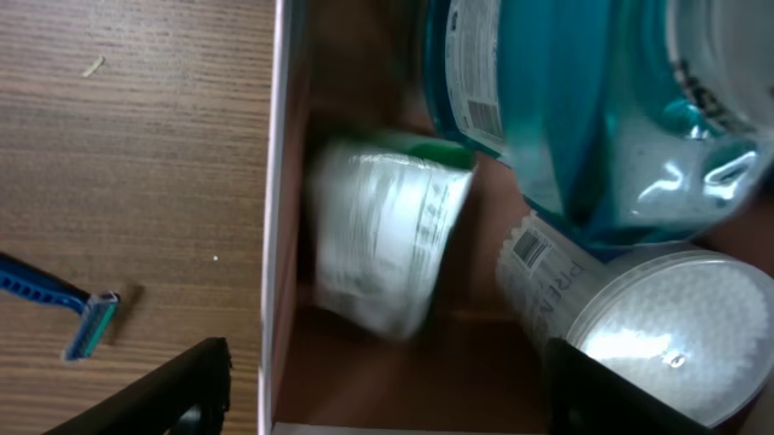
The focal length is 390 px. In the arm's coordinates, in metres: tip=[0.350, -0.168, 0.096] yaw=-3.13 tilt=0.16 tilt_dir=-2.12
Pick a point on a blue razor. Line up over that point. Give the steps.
Blue razor: pixel (26, 282)
Going straight down, the gripper lands at: (367, 217)
Offset right in the picture ~ -0.164 m
Offset up in the picture ~ -0.027 m
Picture right, in the arm's axes = (cos(yaw), sin(yaw)) = (cos(-3.13), sin(-3.13)) = (-1.000, -0.012)
Picture up, in the arm's axes = (-sin(yaw), cos(yaw)) = (0.012, -1.000)
Move = offset right * picture right + offset up * picture up = -0.164 * (-1.000, -0.012) + (-0.027) * (0.012, -1.000) = (0.164, 0.029) m
Target = tip + move = (0.350, -0.168) + (0.164, 0.029) = (0.514, -0.139) m
Length of the move = sqrt(0.164**2 + 0.029**2) = 0.167 m
Lined up before moving (within 0.02 m)? 0.167 >= 0.02, so no
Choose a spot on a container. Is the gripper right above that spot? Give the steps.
Container: pixel (665, 312)
Going straight down, the gripper lands at: (367, 217)
Offset right in the picture ~ 0.099 m
Offset up in the picture ~ -0.009 m
Picture right, in the arm's axes = (cos(yaw), sin(yaw)) = (cos(-3.13), sin(-3.13)) = (-1.000, -0.012)
Picture up, in the arm's axes = (-sin(yaw), cos(yaw)) = (0.012, -1.000)
Move = offset right * picture right + offset up * picture up = 0.099 * (-1.000, -0.012) + (-0.009) * (0.012, -1.000) = (-0.099, 0.008) m
Target = tip + move = (0.350, -0.168) + (-0.099, 0.008) = (0.251, -0.160) m
Length of the move = sqrt((-0.099)**2 + 0.008**2) = 0.099 m
Lined up (within 0.02 m)? 0.099 >= 0.02, so no
